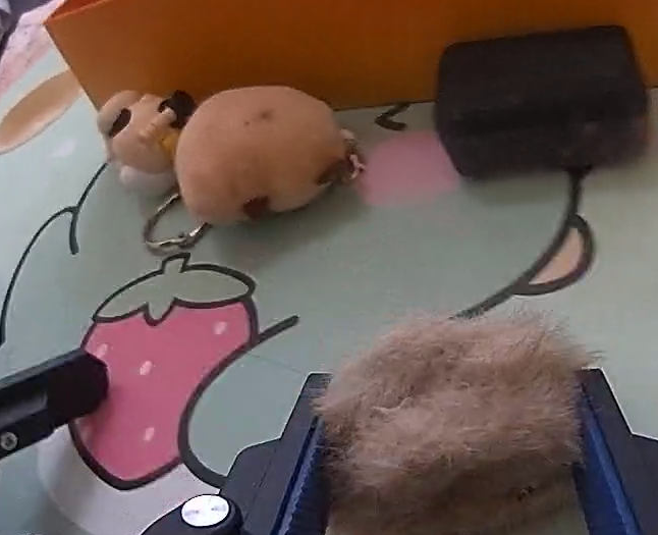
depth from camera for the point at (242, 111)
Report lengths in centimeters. Approx. 17.9 centimeters
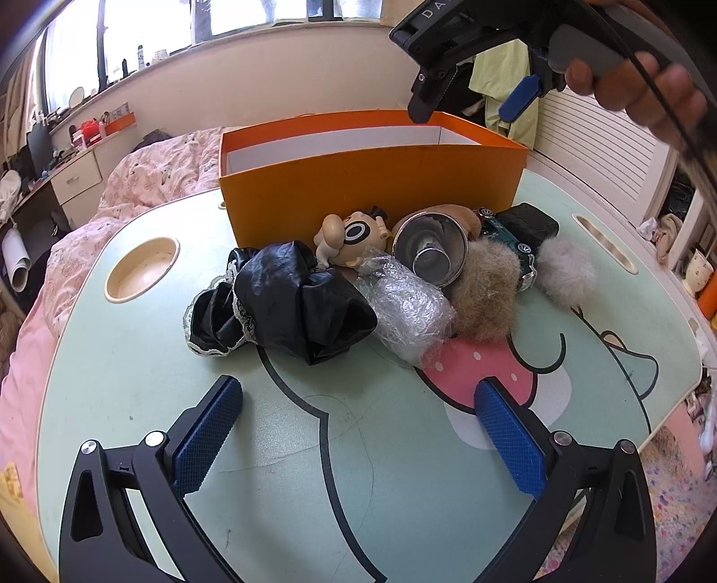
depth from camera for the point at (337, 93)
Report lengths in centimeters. Approx. 106.2 centimeters
